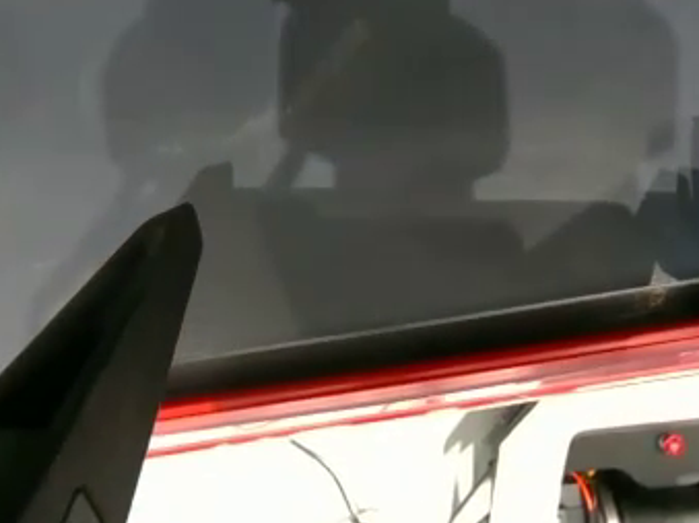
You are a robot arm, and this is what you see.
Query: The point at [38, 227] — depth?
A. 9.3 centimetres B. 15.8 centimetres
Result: B
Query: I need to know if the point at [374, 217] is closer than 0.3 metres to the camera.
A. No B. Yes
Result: B
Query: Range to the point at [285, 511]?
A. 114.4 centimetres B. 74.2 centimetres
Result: A
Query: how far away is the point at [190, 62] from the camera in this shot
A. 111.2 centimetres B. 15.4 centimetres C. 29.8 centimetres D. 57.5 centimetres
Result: B
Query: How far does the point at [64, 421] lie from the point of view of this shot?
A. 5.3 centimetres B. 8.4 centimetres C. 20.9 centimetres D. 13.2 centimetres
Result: B
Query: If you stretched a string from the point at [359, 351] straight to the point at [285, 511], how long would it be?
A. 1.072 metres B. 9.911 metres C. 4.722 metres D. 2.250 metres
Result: A
